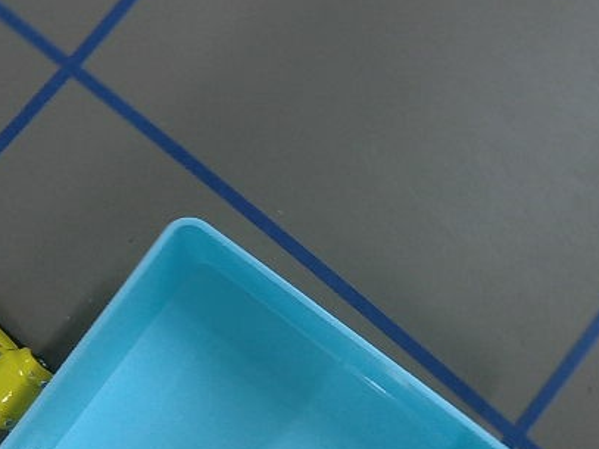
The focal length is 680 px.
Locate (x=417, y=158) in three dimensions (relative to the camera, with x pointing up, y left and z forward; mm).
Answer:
(46, -82, 478)

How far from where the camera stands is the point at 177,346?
0.440 meters

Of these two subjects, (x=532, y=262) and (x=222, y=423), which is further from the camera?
(x=532, y=262)

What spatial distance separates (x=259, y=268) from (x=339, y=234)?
97 millimetres

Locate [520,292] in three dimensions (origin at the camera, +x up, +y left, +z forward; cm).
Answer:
(-4.6, -15.0, 46.9)

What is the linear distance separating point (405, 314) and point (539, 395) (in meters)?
0.104

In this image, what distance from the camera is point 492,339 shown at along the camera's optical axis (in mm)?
462

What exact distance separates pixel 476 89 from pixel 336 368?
0.723ft

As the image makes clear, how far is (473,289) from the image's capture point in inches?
18.36

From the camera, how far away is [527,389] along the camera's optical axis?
458mm

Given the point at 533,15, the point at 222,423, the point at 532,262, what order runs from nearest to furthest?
the point at 222,423 < the point at 532,262 < the point at 533,15

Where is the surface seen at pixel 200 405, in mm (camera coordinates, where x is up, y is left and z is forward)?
(-118, 64, 435)

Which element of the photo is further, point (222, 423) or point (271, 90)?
point (271, 90)

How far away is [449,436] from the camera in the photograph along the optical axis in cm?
41.9

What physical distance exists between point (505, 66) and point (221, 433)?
1.057 ft

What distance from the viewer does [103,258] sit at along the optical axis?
0.448 metres

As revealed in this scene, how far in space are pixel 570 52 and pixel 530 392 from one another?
0.798ft

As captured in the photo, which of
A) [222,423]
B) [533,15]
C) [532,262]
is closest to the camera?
[222,423]

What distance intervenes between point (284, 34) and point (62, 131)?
169mm

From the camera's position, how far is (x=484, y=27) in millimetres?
499

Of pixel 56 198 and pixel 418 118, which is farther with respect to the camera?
pixel 418 118

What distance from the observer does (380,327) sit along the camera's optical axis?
0.457 m

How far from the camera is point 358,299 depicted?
1.506ft
